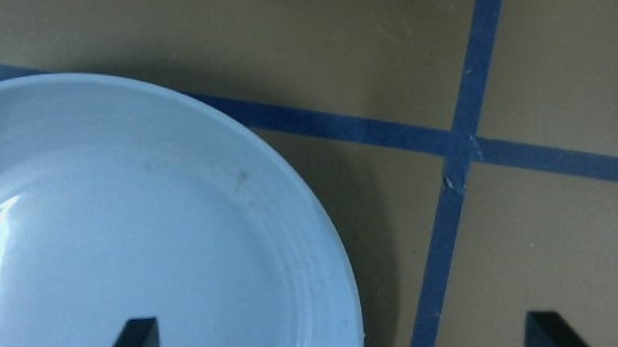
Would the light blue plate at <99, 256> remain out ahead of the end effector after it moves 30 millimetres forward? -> Yes
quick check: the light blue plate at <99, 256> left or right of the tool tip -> Left
